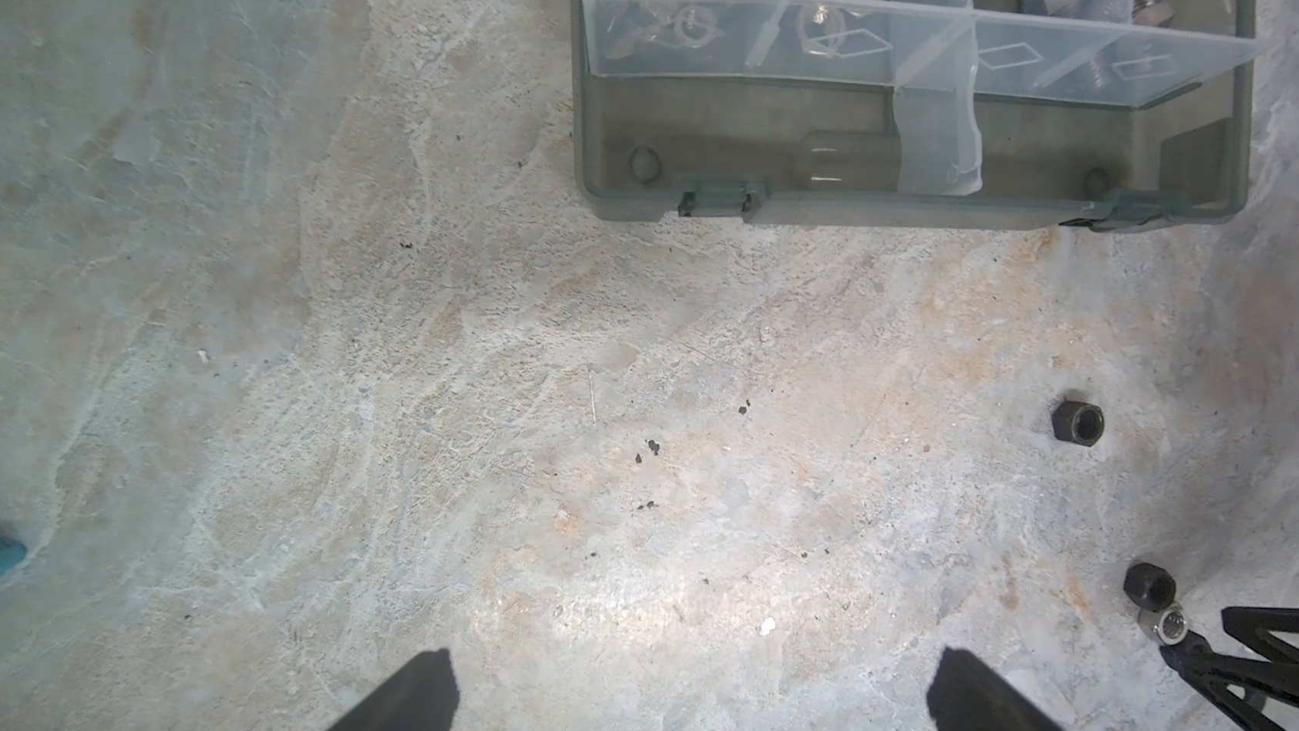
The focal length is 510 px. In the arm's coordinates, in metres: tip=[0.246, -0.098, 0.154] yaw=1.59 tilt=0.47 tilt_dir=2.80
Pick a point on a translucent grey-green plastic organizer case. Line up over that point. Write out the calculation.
Translucent grey-green plastic organizer case: pixel (946, 107)
Spot straight below the gripper: (633, 490)
Gap right in the image ≈ 0.126 m
Gap up in the image ≈ 0.152 m
Image right, in the arm's axes = (cos(yaw), sin(yaw)) = (cos(1.59), sin(1.59)) = (-0.019, 1.000)
Image up, in the arm's axes = (-sin(yaw), cos(yaw)) = (-1.000, -0.019)
Move = gap right × image right + gap up × image up = 0.126 × (-0.019, 1.000) + 0.152 × (-1.000, -0.019) = (-0.154, 0.123) m
Goal = tip + move = (0.246, -0.098) + (-0.154, 0.123) = (0.092, 0.025) m
Distance to move = √((-0.154)² + 0.123²) = 0.197 m
Already lined up (within 0.02 m)? 0.197 ≥ 0.02, so no
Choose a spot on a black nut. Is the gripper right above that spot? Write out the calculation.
Black nut: pixel (1080, 423)
Spot straight below the gripper: (633, 490)
Gap right in the image ≈ 0.237 m
Gap up in the image ≈ 0.023 m
Image right, in the arm's axes = (cos(yaw), sin(yaw)) = (cos(1.59), sin(1.59)) = (-0.019, 1.000)
Image up, in the arm's axes = (-sin(yaw), cos(yaw)) = (-1.000, -0.019)
Move = gap right × image right + gap up × image up = 0.237 × (-0.019, 1.000) + 0.023 × (-1.000, -0.019) = (-0.028, 0.237) m
Goal = tip + move = (0.246, -0.098) + (-0.028, 0.237) = (0.218, 0.139) m
Distance to move = √((-0.028)² + 0.237²) = 0.239 m
Lined up (within 0.02 m)? 0.239 ≥ 0.02, so no
